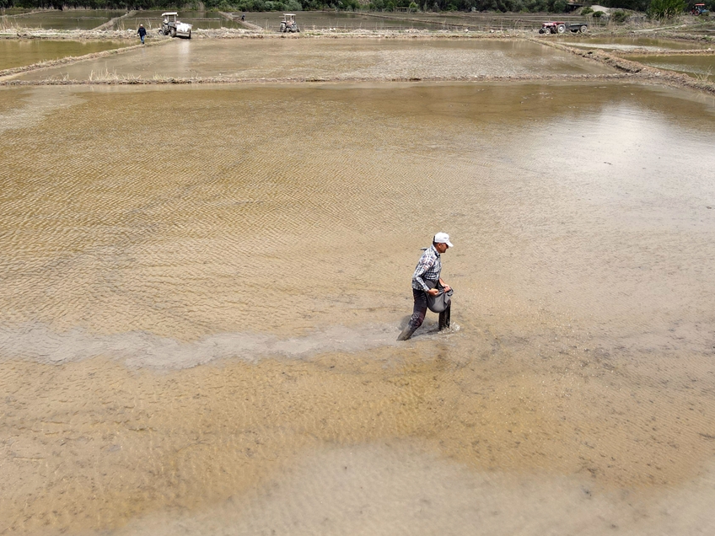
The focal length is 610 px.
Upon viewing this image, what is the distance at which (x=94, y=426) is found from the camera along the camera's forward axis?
575cm

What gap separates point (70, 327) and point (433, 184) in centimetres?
746

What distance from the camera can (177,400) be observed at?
612 cm

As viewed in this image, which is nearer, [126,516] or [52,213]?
[126,516]

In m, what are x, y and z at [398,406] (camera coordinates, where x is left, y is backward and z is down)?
(-0.40, -6.15, 1.36)

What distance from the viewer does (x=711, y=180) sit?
43.4 feet

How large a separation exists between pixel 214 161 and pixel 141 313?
6.82 meters

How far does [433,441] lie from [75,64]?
30391mm

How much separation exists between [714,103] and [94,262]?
75.0 feet

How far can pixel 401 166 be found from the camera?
13413mm

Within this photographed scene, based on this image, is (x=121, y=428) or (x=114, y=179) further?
(x=114, y=179)

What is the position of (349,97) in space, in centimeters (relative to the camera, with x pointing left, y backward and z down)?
(30, -2198, -620)

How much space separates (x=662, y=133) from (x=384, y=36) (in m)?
37.8

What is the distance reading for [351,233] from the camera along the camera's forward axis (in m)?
9.92

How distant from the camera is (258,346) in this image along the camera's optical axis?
6.98 metres

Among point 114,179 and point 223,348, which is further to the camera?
point 114,179

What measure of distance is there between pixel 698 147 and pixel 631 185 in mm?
4801

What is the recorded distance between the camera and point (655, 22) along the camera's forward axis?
72.9 meters

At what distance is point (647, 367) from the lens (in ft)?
22.7

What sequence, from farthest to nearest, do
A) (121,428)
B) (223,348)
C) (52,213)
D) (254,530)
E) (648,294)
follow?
(52,213)
(648,294)
(223,348)
(121,428)
(254,530)

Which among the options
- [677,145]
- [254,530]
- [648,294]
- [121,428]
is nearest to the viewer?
[254,530]

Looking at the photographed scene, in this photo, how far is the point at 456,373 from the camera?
6.65m

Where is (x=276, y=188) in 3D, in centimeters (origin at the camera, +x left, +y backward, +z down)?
(161, -1200, -158)
